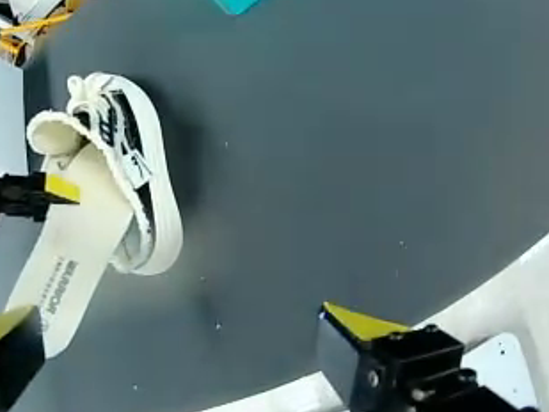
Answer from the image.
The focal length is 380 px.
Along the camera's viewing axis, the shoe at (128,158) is three hundred thirty-six millimetres out.
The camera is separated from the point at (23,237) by four hundred sixty-nine millimetres.
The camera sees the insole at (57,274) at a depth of two hundred eighty millimetres.
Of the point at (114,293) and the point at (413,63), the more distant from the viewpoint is the point at (114,293).
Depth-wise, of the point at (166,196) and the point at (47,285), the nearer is the point at (47,285).
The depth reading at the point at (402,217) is two hundred ninety-seven millimetres.
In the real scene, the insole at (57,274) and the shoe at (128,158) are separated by one hundred twenty-nine millimetres, point to point.
